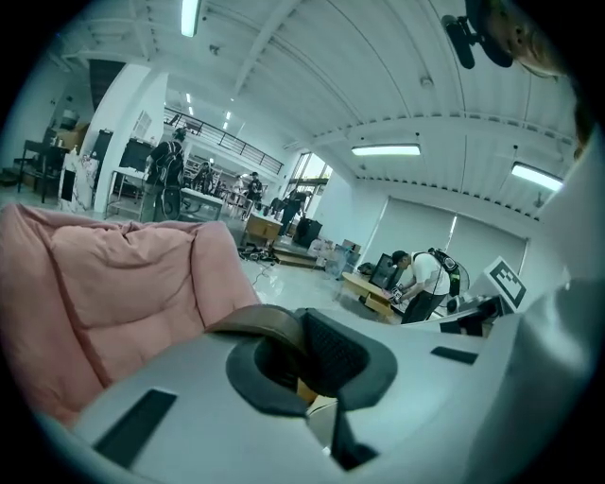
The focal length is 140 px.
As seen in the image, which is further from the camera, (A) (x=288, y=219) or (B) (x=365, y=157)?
(A) (x=288, y=219)

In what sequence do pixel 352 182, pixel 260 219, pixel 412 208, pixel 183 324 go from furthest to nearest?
pixel 352 182
pixel 412 208
pixel 260 219
pixel 183 324

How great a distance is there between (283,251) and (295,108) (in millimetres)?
2775

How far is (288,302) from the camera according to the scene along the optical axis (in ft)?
5.424

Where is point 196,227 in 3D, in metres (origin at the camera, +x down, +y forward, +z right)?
(-0.042, 0.399, -0.344)

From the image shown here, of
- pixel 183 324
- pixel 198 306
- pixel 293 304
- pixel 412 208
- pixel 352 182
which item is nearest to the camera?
pixel 183 324

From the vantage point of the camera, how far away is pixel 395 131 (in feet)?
5.276

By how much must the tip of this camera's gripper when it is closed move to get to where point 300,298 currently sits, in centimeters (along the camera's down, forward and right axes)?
(72.5, 172.5, -4.0)

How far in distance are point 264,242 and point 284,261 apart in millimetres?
534

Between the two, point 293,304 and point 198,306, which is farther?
point 293,304

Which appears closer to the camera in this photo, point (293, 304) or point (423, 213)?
point (293, 304)

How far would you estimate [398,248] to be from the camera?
2.930 meters

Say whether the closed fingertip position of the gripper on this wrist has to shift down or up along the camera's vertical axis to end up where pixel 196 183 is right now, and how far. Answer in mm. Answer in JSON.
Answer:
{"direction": "up", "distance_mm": 1225}

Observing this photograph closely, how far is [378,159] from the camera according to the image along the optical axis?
100.41 inches

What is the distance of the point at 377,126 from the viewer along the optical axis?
164.0 cm

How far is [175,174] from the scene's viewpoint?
141.5 centimetres

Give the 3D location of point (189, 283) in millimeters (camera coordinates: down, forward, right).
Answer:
(127, 350, -335)

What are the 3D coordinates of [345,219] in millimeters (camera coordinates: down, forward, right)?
(-580, 3887, 1206)

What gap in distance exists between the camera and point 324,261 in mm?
3456

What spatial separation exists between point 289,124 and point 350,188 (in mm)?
2403

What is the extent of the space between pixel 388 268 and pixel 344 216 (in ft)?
6.775

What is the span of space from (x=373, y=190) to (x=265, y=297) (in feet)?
11.762

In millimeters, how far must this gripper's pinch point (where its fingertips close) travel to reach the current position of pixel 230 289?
375

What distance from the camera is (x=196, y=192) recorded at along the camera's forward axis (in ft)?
6.219

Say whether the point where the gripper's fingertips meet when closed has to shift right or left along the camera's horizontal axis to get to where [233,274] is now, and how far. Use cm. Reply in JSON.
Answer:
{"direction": "left", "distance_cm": 22.5}

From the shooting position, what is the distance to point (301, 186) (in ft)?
15.967

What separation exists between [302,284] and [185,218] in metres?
2.233
